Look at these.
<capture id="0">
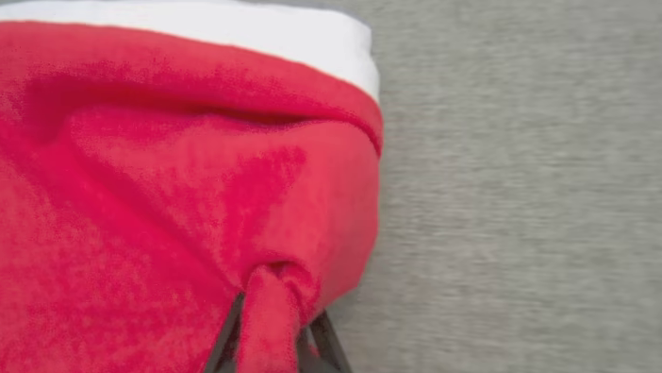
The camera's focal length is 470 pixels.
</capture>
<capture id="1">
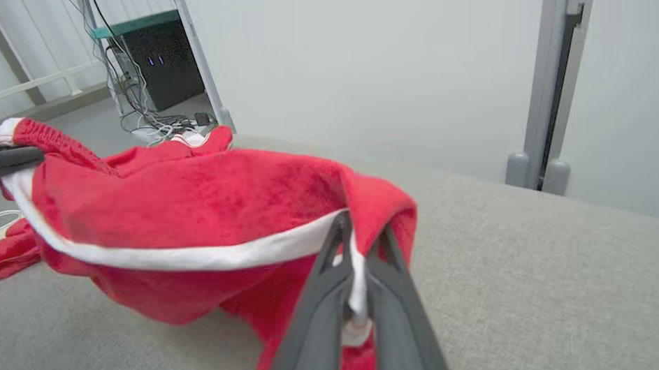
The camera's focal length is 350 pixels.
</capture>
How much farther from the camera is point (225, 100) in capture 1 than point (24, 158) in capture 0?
108.3 cm
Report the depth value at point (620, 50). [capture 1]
46.2 cm
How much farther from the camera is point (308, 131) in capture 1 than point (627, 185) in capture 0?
89.9 cm
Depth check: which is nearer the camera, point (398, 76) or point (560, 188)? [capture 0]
Point (560, 188)
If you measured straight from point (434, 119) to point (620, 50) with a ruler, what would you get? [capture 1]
34.1 cm
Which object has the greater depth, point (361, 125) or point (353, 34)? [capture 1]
Point (361, 125)
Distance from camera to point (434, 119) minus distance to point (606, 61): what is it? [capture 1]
24.9 cm
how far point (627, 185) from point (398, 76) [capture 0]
6.3 cm
